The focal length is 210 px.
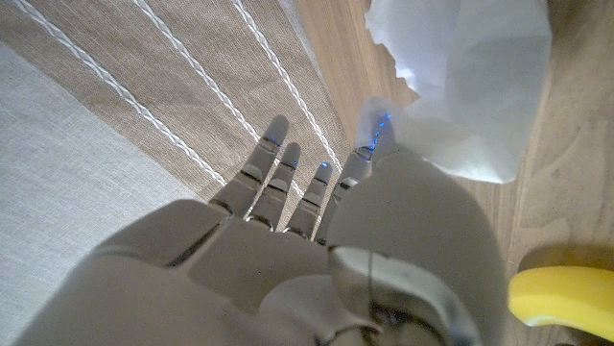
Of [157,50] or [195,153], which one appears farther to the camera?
[195,153]

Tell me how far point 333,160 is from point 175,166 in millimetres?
315

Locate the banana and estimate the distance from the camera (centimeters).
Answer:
[562,295], 14.8 centimeters

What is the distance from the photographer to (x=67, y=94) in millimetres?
307

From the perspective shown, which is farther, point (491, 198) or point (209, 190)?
point (209, 190)

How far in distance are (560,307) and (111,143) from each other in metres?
0.550

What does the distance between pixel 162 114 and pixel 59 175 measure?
0.600ft

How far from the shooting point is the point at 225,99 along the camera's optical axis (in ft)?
1.219

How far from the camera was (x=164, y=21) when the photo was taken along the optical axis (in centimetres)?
30.7

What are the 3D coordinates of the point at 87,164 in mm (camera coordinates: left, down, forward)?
(360, -24, 347)

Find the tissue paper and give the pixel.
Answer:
[460,86]

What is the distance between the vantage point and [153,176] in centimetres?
38.4

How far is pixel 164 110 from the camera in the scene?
348 mm

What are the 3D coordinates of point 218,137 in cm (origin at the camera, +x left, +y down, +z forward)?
(16.9, -7.2, 39.2)

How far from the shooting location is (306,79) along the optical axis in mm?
401

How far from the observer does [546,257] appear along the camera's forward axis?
0.551ft

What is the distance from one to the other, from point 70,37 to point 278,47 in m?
0.278

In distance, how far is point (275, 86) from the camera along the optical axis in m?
0.389

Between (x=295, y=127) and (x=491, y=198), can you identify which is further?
(x=295, y=127)
